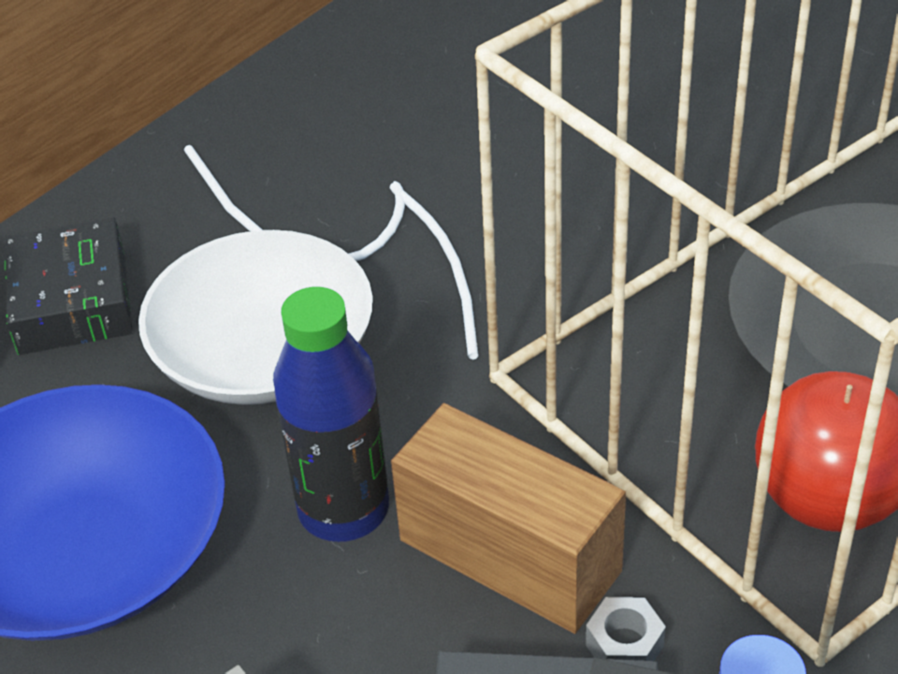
what depth is the bowl at (238, 310) at
Tell me briefly.
=> Roughly 36.4 inches.
Checking: how far is the nut at (629, 619) from my camera right now? Tell me briefly.
=> 29.8 inches, roughly.
What's the z-distance of the bottle at (329, 418) from the camera? Tell me briefly.
=> I'd say 29.2 inches.
Along the viewing direction, how far away is point (860, 400)? Tell me briefly.
=> Roughly 30.0 inches.
Looking at this photo, what's the depth of point (459, 468)? Tell me briefly.
=> I'd estimate 29.7 inches.
Give me the depth of point (425, 104). Tell me briefly.
=> It's about 41.9 inches away.
